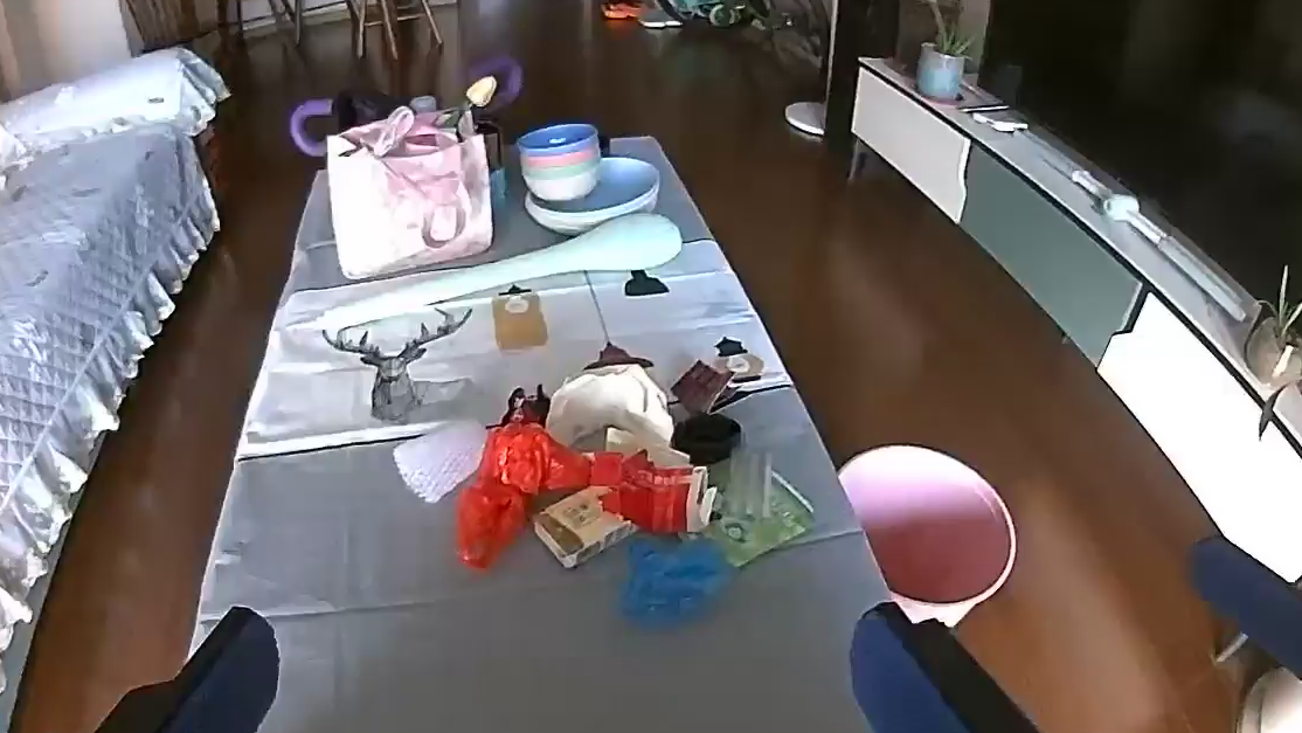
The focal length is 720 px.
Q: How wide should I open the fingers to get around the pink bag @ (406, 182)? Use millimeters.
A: 204 millimeters
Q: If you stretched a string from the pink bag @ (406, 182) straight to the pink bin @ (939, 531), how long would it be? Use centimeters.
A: 82.4 centimeters
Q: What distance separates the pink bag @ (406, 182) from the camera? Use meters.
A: 0.822 meters
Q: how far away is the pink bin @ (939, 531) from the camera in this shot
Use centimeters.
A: 87.2 centimeters
